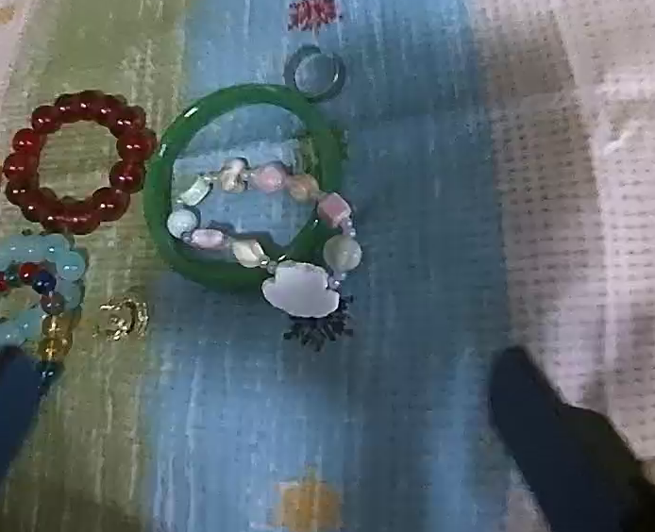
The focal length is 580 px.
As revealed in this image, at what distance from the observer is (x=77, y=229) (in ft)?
0.70

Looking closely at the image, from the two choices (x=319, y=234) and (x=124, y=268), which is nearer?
(x=319, y=234)

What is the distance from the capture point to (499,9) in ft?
0.62

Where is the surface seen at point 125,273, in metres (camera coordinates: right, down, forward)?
(-0.074, 0.004, 0.204)

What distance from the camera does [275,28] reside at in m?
0.21

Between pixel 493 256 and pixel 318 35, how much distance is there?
0.11 metres

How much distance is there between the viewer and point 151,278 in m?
0.20

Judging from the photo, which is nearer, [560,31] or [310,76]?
[560,31]

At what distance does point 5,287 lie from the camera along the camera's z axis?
21.3 centimetres

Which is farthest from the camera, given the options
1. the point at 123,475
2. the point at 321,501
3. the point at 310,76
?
the point at 310,76

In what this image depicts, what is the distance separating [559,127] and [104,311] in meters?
0.17

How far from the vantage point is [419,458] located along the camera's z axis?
15.8 centimetres

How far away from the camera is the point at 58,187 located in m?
0.23

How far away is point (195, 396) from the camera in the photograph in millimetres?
183

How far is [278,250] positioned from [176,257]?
3.8cm

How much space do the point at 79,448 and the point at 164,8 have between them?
0.19m

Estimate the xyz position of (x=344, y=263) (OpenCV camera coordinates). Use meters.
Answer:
(0.005, -0.001, 0.178)

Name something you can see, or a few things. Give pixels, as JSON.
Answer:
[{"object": "pastel shell bracelet", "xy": [300, 290]}, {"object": "small ring", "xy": [316, 74]}, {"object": "green bangle", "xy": [173, 247]}, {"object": "multicoloured bead string", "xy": [26, 280]}, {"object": "red bead bracelet", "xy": [26, 162]}]
